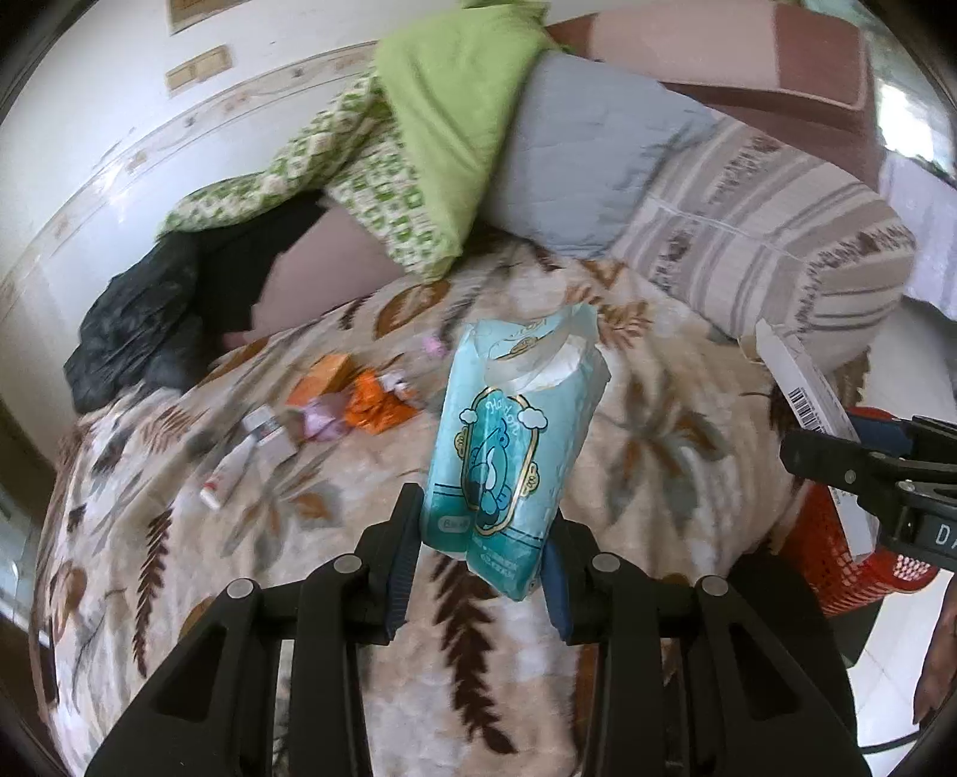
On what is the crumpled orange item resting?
The crumpled orange item is resting on the leaf-patterned cloth.
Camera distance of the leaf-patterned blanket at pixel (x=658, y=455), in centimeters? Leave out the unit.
27.1
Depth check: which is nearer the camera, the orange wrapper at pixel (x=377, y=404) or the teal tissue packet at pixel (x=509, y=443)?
teal tissue packet
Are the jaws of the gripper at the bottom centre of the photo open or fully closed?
The jaws are partly open, with a gap between them.
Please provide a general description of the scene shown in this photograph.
The photograph shows a surface covered with a leaf-patterned cloth, with cushions and folded fabric piled along the far side. Several small items lie scattered on the cloth, and black gripper parts extend into view from the bottom and the right. A pale wall with a decorative border is visible in the background.
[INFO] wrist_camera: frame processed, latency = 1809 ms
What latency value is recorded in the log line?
1809 ms
